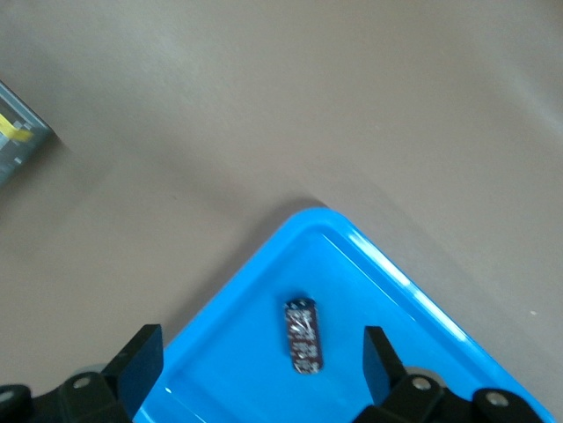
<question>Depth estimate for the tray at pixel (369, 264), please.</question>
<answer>I'd say 29.2 cm.</answer>
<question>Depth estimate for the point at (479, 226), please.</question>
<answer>I'd say 31.8 cm.</answer>
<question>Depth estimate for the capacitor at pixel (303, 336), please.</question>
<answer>I'd say 29.6 cm.</answer>
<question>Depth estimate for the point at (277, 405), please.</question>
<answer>I'd say 33.2 cm.</answer>
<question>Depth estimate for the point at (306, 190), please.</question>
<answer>I'd say 31.3 cm.</answer>
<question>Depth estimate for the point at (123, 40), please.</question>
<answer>I'd say 29.6 cm.</answer>
